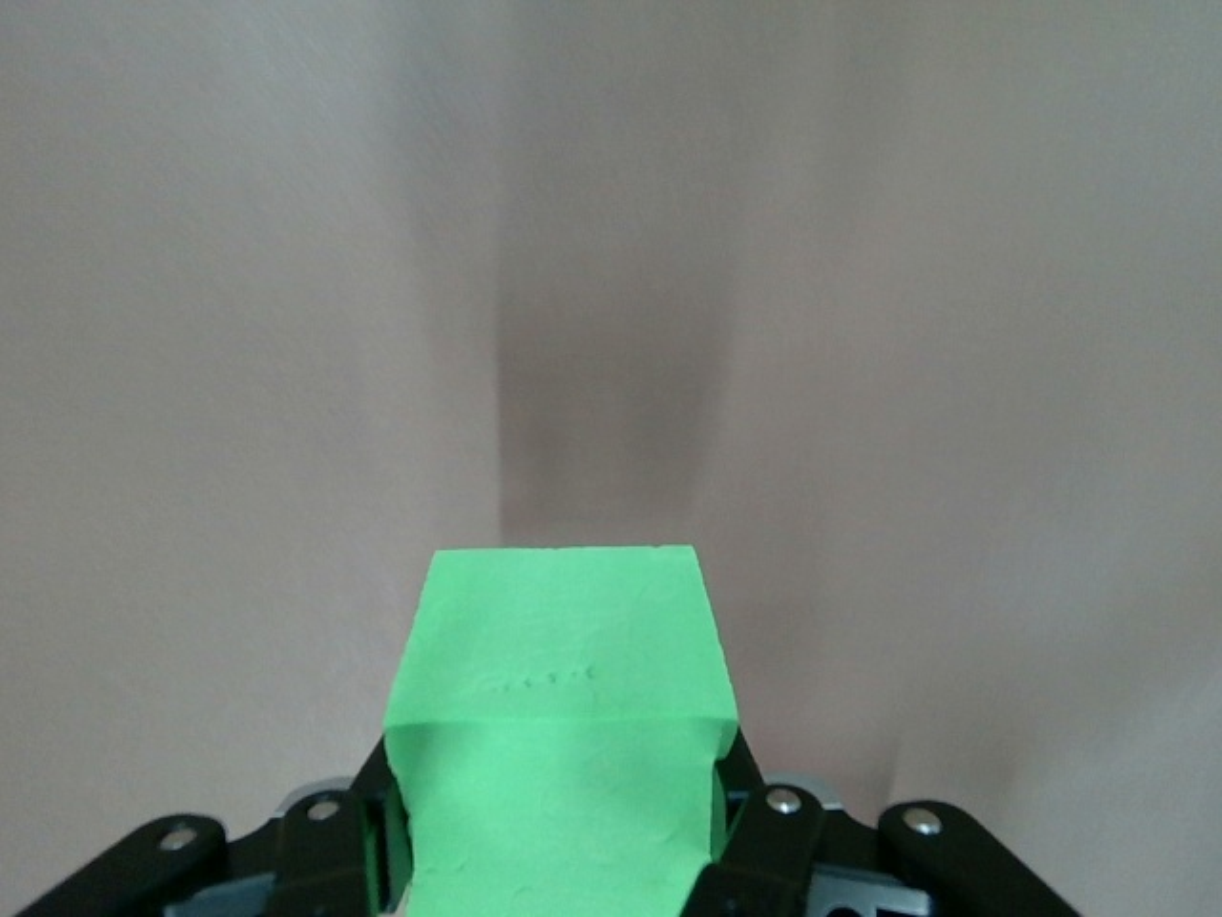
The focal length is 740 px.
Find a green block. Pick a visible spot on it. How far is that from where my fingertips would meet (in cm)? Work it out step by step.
Where the fingertips would meet: pixel (567, 730), depth ≈ 16.4 cm
Green block: pixel (562, 717), depth ≈ 12.3 cm
Forward = object depth - fingertip depth = 12.3 - 16.4 = -4.1 cm
Right of the fingertips ≈ 0.2 cm
Down from the fingertips ≈ -1.7 cm
Distance = sqrt(forward^2 + right^2 + down^2) = sqrt((-4.1)^2 + 0.2^2 + (-1.7)^2) = 4.4 cm
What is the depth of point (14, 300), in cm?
20.1
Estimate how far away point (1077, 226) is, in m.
0.241
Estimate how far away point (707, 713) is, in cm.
12.4
